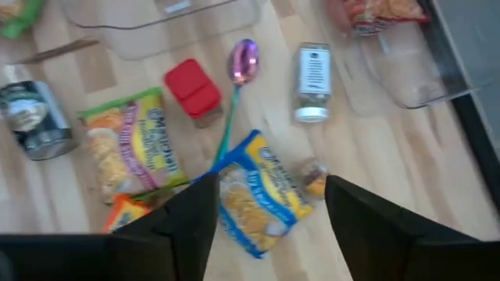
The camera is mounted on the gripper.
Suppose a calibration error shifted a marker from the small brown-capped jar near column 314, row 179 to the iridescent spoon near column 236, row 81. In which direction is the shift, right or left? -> left
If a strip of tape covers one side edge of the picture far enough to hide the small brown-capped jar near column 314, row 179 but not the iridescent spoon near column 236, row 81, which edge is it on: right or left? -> right
